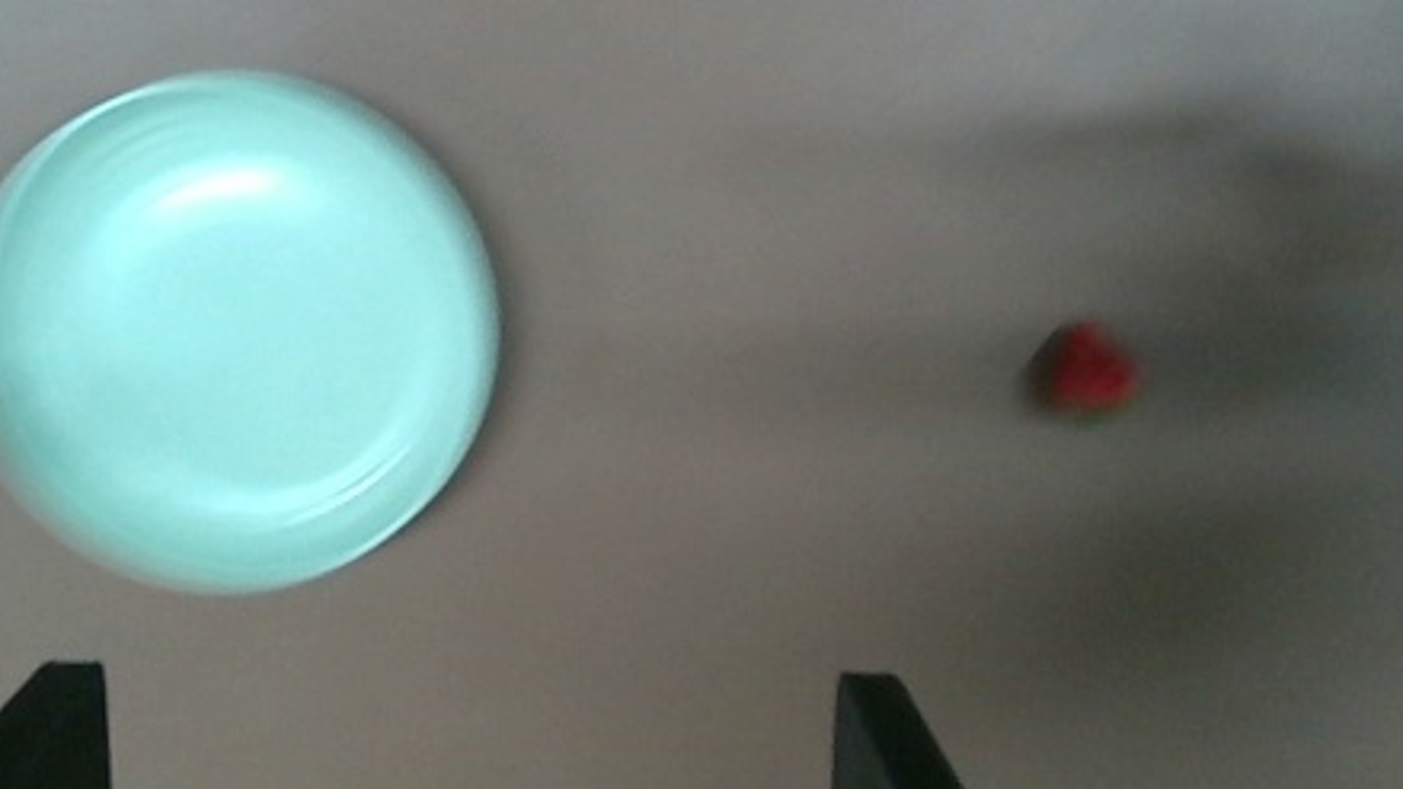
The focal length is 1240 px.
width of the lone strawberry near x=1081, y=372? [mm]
Just about 39mm.

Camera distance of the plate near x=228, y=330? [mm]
Maybe 492mm.

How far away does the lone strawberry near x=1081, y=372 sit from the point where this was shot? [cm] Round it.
Roughly 49cm.

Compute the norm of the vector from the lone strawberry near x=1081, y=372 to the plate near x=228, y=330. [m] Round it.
Estimated: 0.34m.

